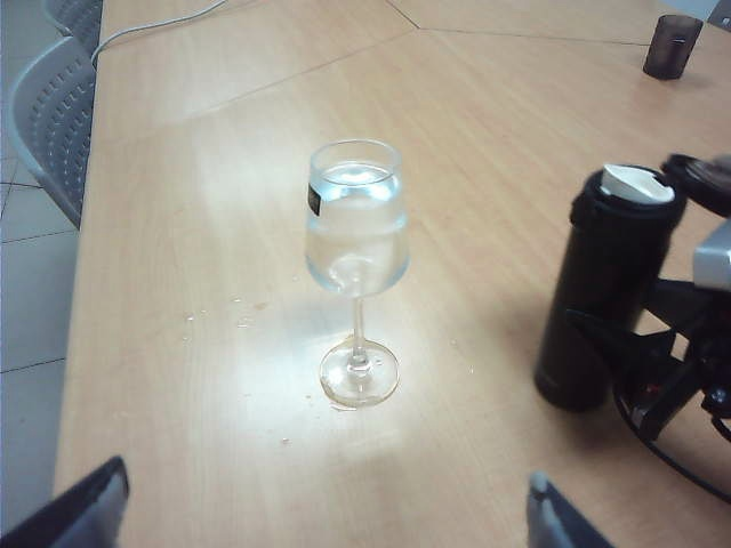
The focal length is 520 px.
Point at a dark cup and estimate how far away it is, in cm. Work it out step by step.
Position in the image: (676, 31)
Edges: (652, 40), (690, 53)
Size in pixels = sqrt((690 - 652)^2 + (53 - 40)^2) = 40 px
Real size ≈ 7.0 cm
Depth = focal length * real size / size in pixels = 520 * 7.0 / 40 = 91.0 cm
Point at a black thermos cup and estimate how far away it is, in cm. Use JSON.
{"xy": [625, 211], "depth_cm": 32.3}
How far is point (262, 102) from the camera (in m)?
0.90
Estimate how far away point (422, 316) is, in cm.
52.9
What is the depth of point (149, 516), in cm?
38.0
